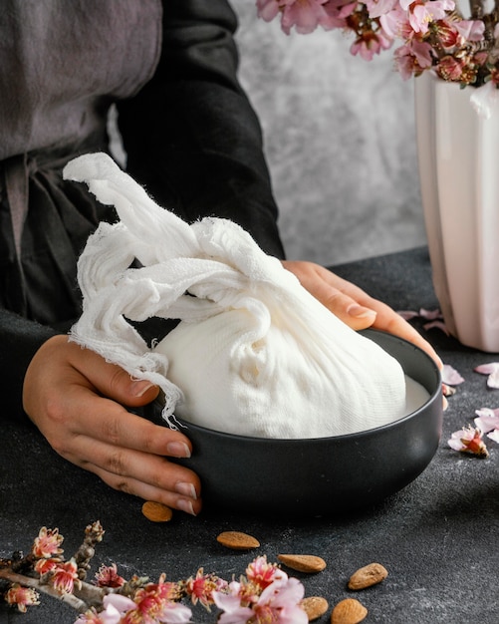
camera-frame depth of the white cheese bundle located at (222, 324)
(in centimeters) It's 80.7cm away.
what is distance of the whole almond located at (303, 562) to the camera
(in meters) Estimated at 0.771m.
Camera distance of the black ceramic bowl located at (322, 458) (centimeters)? Maybe 76.8cm.
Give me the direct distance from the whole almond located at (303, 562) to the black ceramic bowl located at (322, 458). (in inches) approx 2.4in
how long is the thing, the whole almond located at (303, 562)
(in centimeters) 2.7cm.
